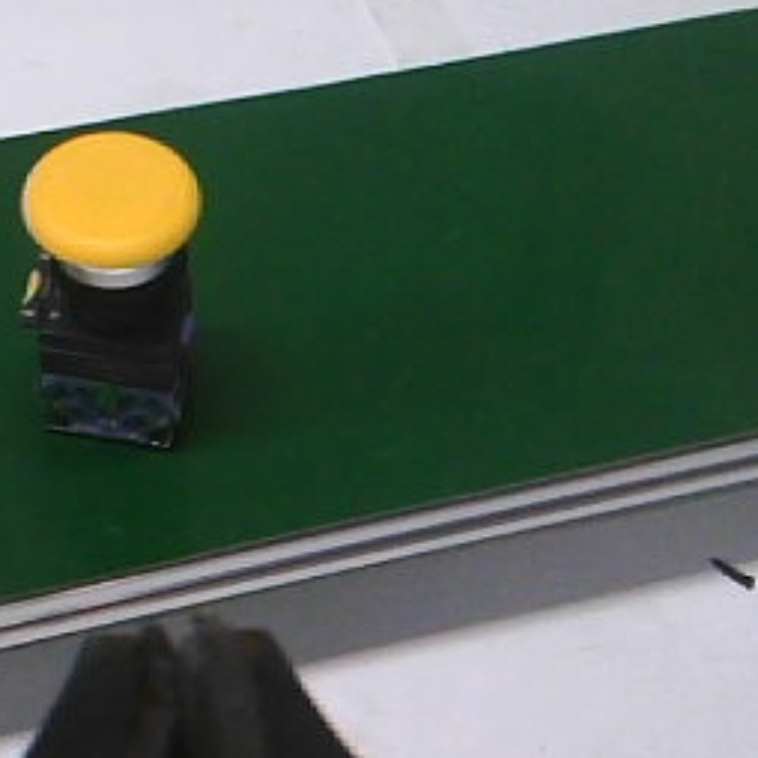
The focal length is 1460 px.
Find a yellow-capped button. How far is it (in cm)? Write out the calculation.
Location: (108, 204)
Opposite edges: (22, 199), (198, 199)
Span in the image = 198 - 22 = 176 px
Physical span ≈ 3.7 cm
Depth = focal length × physical span / span in the image = 1460 × 3.7 / 176 = 30.7 cm
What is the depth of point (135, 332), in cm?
32.8
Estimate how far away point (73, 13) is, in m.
0.57
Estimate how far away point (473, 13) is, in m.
0.57
